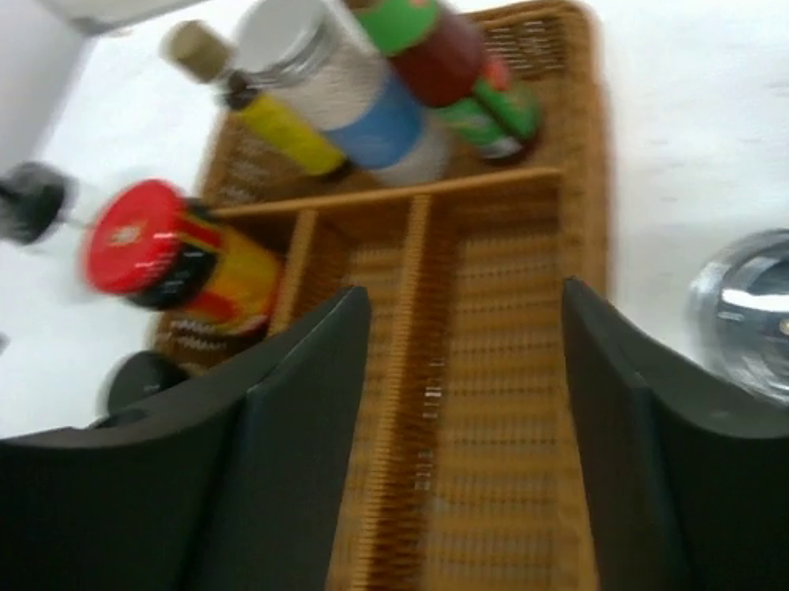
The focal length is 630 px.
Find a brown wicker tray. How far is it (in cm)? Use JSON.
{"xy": [461, 488], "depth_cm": 33.2}
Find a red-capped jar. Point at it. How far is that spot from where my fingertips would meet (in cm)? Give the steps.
Where the fingertips would meet: pixel (463, 297), depth ≈ 14.9 cm
Red-capped jar: pixel (159, 254), depth ≈ 31.2 cm
Forward = object depth − fingertip depth = 31.2 − 14.9 = 16.3 cm
Right of the fingertips ≈ -15.9 cm
Down from the fingertips ≈ 0.0 cm
Total distance = √(forward² + right² + down²) = √(16.3² + (-15.9)² + 0.0²) = 22.8 cm
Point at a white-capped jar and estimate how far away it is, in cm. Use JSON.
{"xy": [297, 53], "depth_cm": 31.3}
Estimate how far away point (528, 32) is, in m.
0.406
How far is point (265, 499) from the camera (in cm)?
7.7
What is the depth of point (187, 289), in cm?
33.1
